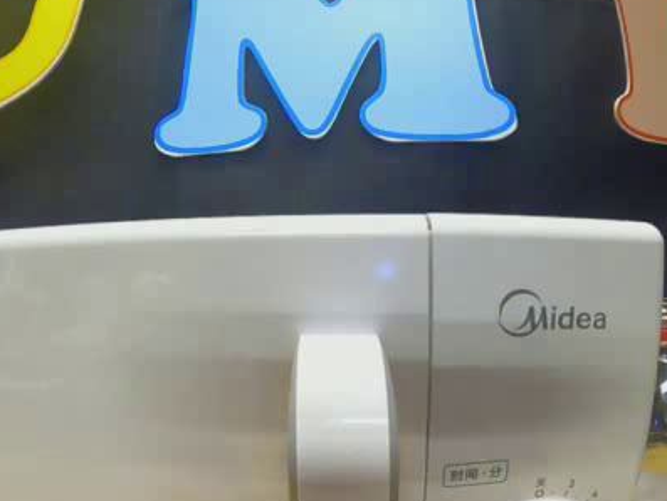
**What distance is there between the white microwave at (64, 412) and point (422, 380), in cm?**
About 9 cm.

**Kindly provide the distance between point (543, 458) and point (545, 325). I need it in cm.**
About 4 cm.

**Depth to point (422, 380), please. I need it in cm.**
About 13 cm.

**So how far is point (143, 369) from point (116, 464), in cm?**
About 3 cm.

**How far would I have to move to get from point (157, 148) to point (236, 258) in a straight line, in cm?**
About 41 cm.

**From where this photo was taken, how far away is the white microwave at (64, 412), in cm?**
About 13 cm.

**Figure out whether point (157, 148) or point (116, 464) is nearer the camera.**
Point (116, 464).

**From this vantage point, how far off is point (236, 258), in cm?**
About 13 cm.

